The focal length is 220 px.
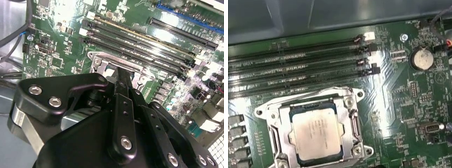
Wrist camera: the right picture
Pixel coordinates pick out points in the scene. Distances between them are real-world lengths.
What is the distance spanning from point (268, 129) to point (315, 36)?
0.314 ft

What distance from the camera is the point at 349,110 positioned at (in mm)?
205

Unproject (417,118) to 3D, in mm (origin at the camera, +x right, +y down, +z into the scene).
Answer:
(77, 35, 224)

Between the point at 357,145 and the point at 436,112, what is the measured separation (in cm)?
8.9

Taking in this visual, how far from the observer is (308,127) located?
19.4 cm

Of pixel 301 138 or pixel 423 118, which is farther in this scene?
pixel 423 118

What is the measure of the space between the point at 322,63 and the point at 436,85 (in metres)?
0.119

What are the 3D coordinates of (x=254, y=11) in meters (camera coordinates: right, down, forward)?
(-0.056, -0.047, 0.142)

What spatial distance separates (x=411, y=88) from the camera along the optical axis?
22.3 centimetres

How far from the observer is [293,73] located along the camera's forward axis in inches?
7.83

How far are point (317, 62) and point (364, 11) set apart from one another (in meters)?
0.060

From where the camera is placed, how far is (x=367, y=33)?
19.7 cm

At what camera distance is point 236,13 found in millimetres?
139

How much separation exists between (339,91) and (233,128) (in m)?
0.101

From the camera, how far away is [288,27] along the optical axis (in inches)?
7.12

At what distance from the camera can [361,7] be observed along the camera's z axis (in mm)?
169

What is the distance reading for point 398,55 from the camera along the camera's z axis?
0.726ft

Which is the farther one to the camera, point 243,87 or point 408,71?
point 408,71

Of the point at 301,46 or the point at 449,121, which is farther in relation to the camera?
the point at 449,121

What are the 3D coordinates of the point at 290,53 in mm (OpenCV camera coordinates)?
(-46, -28, 199)

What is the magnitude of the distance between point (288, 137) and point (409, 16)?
163 millimetres
